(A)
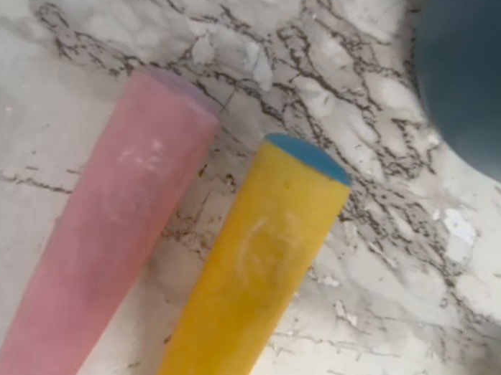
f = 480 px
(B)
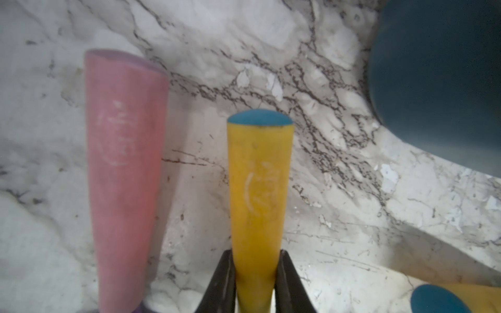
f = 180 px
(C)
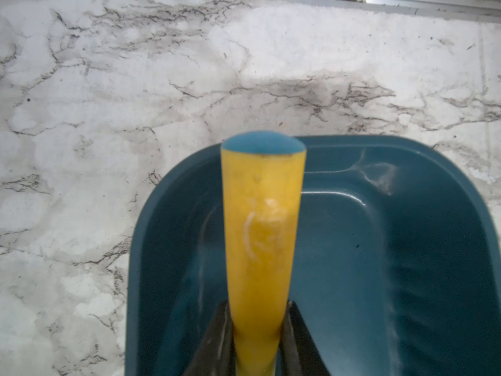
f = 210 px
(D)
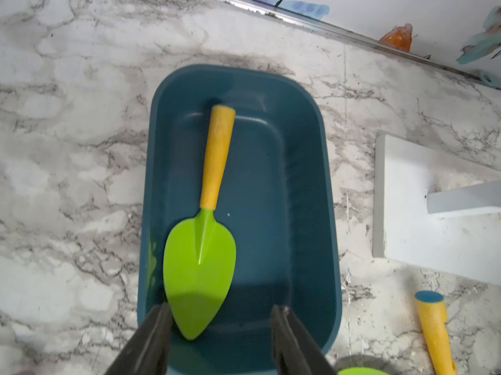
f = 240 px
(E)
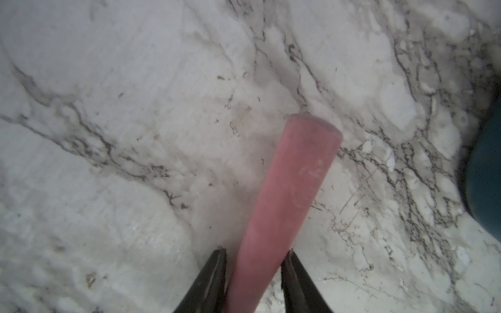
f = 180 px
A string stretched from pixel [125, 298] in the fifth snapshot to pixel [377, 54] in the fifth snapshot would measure 8 inches.
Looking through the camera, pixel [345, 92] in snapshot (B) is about 4 inches away.
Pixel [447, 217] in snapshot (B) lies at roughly 5 inches from the camera.
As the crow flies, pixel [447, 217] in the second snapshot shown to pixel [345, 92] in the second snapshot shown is 4 inches.
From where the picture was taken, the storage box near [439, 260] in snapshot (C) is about 4 inches away.
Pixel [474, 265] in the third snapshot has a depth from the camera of 4 inches.
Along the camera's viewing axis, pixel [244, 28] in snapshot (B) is 4 inches out.
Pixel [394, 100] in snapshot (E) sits 4 inches from the camera.
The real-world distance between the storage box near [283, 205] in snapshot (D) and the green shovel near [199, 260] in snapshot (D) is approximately 4 inches.
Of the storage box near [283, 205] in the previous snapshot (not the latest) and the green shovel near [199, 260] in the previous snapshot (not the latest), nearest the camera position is the green shovel.
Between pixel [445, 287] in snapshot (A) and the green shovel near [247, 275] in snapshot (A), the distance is 3 inches.
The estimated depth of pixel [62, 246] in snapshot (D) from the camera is 8 inches.
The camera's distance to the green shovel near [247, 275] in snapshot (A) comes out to 4 inches.
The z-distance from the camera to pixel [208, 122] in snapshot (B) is 4 inches.
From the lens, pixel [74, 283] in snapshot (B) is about 3 inches away.
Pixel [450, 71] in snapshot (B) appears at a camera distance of 2 inches.
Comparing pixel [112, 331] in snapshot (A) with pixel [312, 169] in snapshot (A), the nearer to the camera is pixel [312, 169] in snapshot (A).
